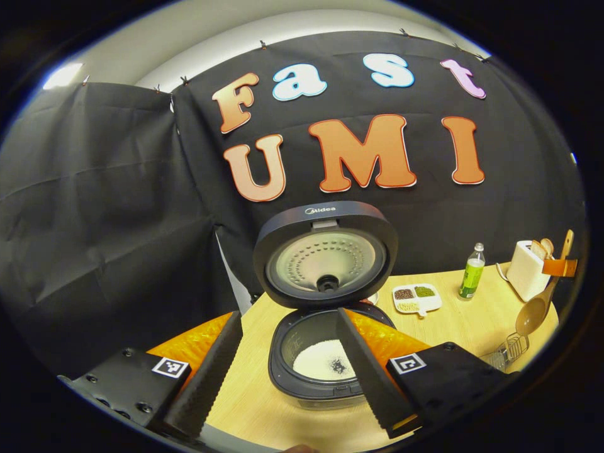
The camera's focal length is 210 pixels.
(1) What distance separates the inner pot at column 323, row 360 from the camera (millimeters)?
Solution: 323 mm
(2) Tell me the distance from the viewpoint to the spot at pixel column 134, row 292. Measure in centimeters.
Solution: 53.9 cm
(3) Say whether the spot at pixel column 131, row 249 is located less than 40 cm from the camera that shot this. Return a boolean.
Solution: false
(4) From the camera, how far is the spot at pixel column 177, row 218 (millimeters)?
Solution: 852 mm
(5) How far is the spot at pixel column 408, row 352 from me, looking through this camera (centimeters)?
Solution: 7.5 cm
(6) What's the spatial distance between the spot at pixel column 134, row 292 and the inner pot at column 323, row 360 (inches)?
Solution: 28.8 in
